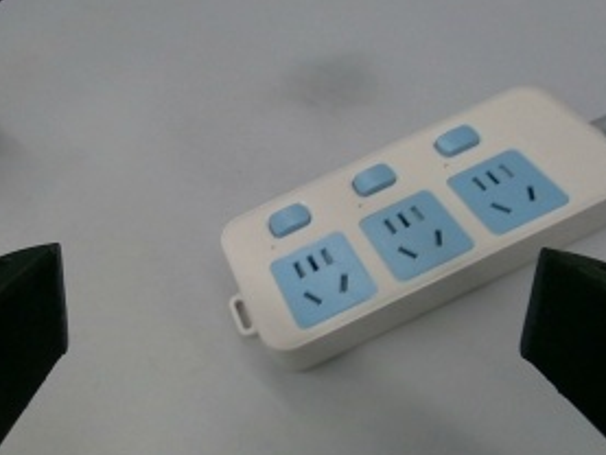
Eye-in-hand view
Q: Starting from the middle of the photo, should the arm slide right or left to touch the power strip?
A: right
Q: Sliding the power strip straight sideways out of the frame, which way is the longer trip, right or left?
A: left
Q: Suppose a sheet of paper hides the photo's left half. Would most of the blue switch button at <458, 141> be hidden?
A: no
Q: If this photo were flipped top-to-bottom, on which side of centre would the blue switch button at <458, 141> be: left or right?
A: right
